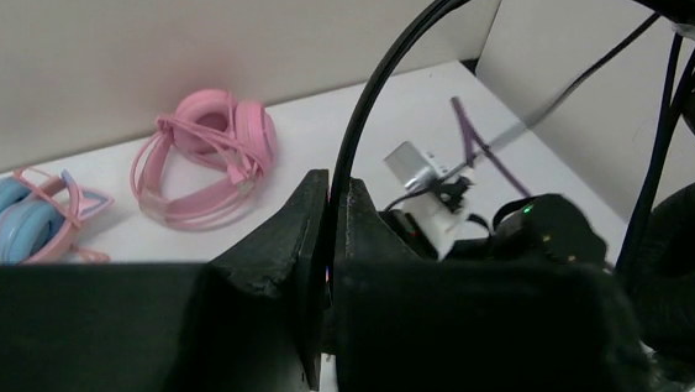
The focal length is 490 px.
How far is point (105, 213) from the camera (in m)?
0.653
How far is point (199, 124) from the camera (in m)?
0.697
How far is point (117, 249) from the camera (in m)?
0.620
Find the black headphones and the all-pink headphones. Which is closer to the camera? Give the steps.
Black headphones: pixel (683, 268), depth ≈ 15.0 cm
All-pink headphones: pixel (225, 134), depth ≈ 67.3 cm
Comparison: 15.0 < 67.3
Closer: black headphones
